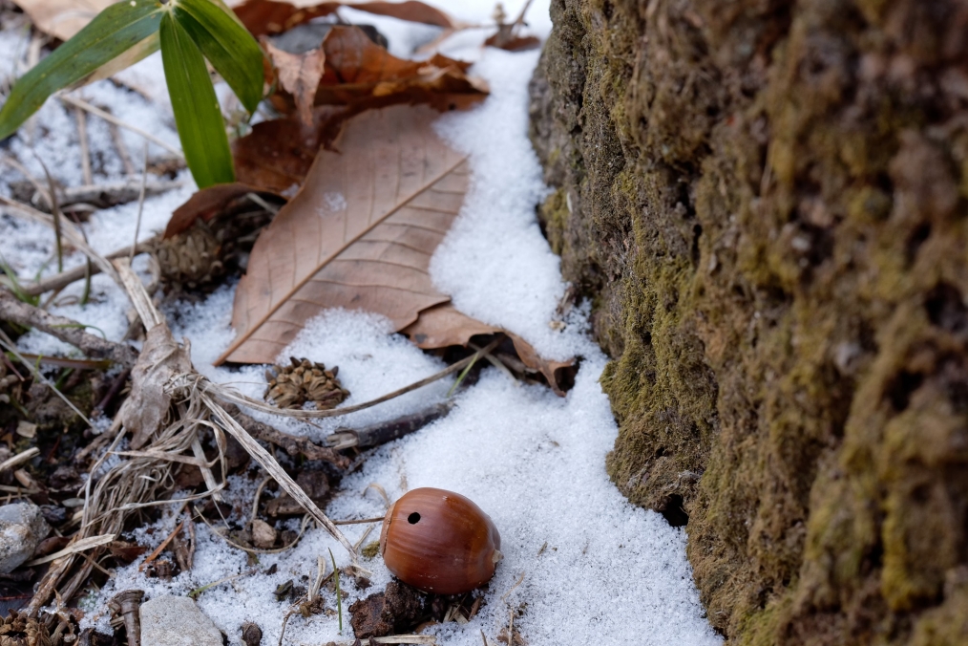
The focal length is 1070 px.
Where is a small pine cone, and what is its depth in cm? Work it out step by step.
Pixel: (305, 385)
Edge pixels: (266, 380), (348, 391)
Size in pixels = sqrt((348 - 266)**2 + (391 - 380)**2) = 83 px
Actual size ~ 1.6 cm
Depth = focal length * actual size / size in pixels = 1070 * 1.6 / 83 = 20.6 cm
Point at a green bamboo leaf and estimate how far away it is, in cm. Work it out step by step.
Pixel: (196, 106)
Edge pixels: (168, 13), (217, 183)
Size in pixels = sqrt((217 - 168)**2 + (183 - 13)**2) = 177 px
Actual size ~ 3.7 cm
Depth = focal length * actual size / size in pixels = 1070 * 3.7 / 177 = 22.4 cm
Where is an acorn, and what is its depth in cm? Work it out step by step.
Pixel: (439, 542)
Edge pixels: (384, 521), (496, 563)
Size in pixels = sqrt((496 - 384)**2 + (563 - 521)**2) = 120 px
Actual size ~ 2.1 cm
Depth = focal length * actual size / size in pixels = 1070 * 2.1 / 120 = 18.7 cm
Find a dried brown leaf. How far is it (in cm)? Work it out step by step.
Pixel: (368, 245)
Edge pixels: (220, 358), (467, 178)
Size in pixels = sqrt((467 - 220)**2 + (358 - 178)**2) = 306 px
Actual size ~ 6.6 cm
Depth = focal length * actual size / size in pixels = 1070 * 6.6 / 306 = 23.1 cm
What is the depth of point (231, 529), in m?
0.201
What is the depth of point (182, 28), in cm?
22.0
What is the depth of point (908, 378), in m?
0.132
